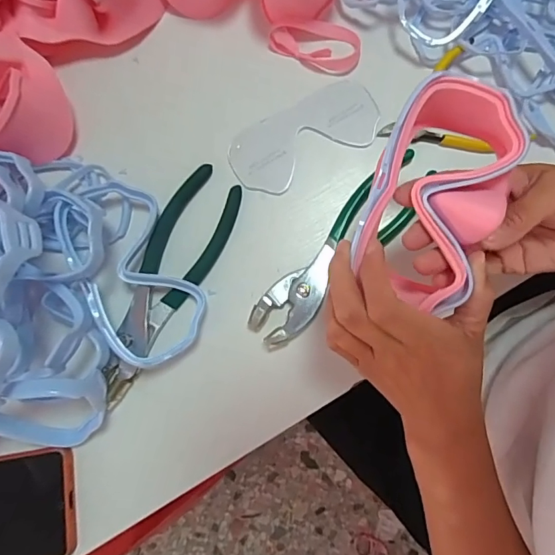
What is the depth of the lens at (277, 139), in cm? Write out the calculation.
Edge pixels: (236, 176), (373, 100)
Actual size ≈ 14.0 cm
Size in pixels = √((373 − 236)² + (176 − 100)²) = 157 px
Focal length ≈ 460 px
Depth = focal length × actual size ÷ size in pixels = 460 × 14.0 ÷ 157 = 41.0 cm
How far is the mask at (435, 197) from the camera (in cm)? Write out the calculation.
Edge pixels: (495, 87), (403, 300)
Actual size ≈ 14.4 cm
Size in pixels = √((495 − 403)² + (300 − 87)²) = 232 px
Depth = focal length × actual size ÷ size in pixels = 460 × 14.4 ÷ 232 = 28.6 cm
